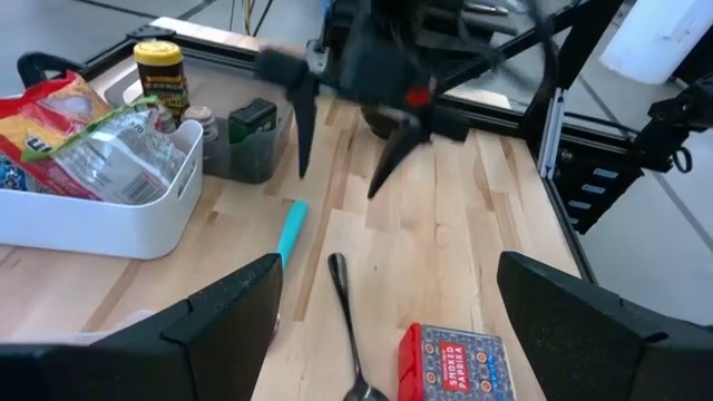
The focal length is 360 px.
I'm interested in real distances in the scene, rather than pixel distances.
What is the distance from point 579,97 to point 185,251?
3683mm

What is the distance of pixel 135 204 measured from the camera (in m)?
0.309

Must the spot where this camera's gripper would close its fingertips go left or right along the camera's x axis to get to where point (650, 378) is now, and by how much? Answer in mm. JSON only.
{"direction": "right", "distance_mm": 37}

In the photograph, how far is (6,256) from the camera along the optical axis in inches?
12.90

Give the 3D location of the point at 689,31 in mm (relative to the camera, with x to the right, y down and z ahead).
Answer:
(3066, -1603, 3336)

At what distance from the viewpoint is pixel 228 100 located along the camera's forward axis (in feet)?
1.896

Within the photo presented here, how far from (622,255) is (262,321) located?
7.322 ft

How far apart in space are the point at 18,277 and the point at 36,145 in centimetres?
12.3

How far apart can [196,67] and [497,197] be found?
0.557 metres

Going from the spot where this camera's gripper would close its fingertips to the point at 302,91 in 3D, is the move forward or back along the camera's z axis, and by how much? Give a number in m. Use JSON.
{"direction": "forward", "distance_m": 0.184}

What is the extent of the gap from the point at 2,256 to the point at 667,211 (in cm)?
292.5

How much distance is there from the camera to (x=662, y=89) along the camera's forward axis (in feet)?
12.306

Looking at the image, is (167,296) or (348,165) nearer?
(167,296)

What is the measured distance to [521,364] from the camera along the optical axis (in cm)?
34.3

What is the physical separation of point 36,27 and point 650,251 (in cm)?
410.4

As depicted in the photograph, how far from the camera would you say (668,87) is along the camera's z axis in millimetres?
3779

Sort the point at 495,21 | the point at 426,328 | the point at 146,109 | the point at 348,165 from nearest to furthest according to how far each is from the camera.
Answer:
1. the point at 426,328
2. the point at 146,109
3. the point at 348,165
4. the point at 495,21

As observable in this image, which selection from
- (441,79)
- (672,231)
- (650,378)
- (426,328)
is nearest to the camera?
(650,378)

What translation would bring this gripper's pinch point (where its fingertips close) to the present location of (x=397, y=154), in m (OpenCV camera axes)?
(0.023, -0.063, 0.213)

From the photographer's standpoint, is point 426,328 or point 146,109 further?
point 146,109

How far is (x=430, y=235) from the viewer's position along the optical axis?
0.448 meters

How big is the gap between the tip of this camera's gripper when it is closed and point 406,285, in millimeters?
287

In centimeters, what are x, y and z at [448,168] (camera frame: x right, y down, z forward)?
(13.8, -5.5, 56.4)

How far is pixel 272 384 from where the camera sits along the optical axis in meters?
0.292

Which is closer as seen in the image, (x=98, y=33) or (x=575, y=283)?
(x=575, y=283)

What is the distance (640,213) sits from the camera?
2.138m

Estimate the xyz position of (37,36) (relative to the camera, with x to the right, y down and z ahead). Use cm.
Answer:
(-215.8, -112.2, 239.5)
